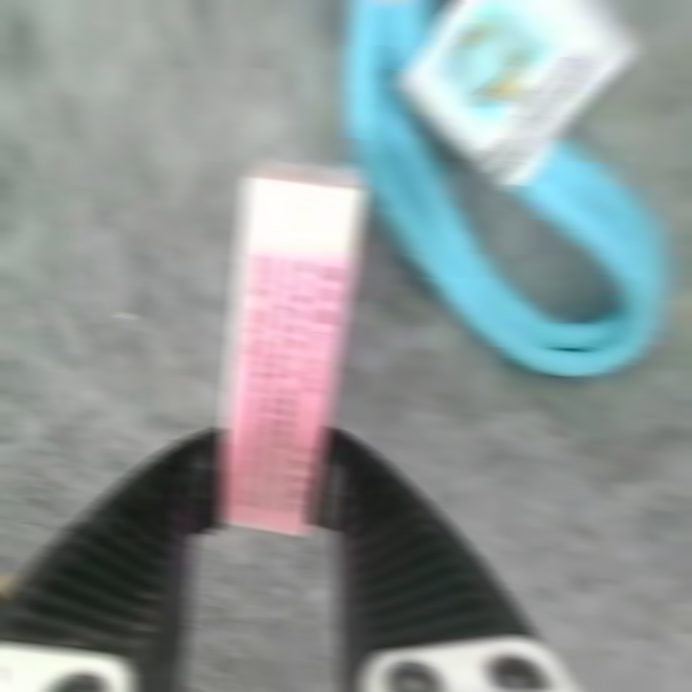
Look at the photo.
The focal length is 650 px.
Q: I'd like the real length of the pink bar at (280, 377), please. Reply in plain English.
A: Tip to tip, the pink bar at (280, 377) measures about 6.9 cm.
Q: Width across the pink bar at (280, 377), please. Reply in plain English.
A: Width-wise, the pink bar at (280, 377) comes in at 1.8 cm.
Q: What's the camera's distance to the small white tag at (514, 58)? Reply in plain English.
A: The distance between the lens and the small white tag at (514, 58) is 11.2 cm.
